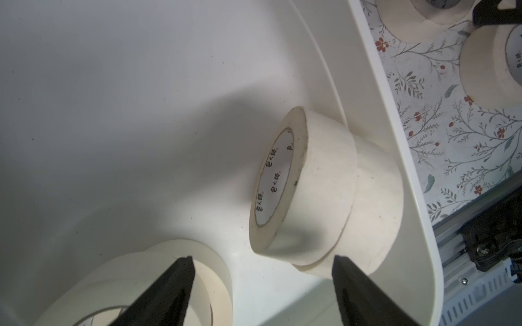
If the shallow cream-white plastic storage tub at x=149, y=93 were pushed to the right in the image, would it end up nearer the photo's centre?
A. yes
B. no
A.
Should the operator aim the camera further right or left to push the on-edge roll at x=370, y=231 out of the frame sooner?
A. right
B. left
B.
